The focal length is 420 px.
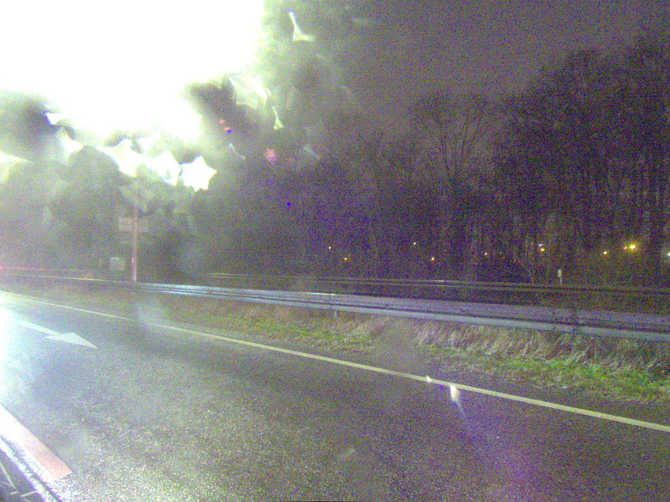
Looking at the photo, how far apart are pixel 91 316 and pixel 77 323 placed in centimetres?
115

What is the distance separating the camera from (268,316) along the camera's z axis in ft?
28.8

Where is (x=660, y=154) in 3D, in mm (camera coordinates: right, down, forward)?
(21723, -6298, 28349)

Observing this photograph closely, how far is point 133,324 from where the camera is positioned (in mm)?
9194

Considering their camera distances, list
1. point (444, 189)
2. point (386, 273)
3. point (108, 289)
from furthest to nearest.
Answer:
point (444, 189), point (386, 273), point (108, 289)

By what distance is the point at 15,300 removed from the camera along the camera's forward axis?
1567 cm

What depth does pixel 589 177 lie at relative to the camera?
27964 mm

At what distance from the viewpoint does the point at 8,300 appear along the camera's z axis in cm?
1563

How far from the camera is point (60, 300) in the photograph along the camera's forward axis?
15132mm

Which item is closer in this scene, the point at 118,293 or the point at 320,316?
the point at 320,316

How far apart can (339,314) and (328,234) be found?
2212 cm

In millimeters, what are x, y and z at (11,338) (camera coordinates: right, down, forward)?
(-6121, 1617, 7800)

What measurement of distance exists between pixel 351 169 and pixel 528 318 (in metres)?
20.7

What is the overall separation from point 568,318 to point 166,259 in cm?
4037

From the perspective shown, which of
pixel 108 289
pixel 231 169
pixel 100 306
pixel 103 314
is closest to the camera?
pixel 103 314

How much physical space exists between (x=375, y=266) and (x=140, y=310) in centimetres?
1640

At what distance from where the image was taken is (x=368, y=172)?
23.7 m

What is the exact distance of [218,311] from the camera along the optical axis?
32.3ft

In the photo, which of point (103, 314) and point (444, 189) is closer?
point (103, 314)

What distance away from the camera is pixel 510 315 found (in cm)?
574

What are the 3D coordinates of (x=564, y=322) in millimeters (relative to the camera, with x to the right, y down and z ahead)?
(2884, 876, 5309)

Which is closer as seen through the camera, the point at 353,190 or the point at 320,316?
the point at 320,316

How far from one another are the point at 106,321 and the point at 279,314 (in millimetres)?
4315
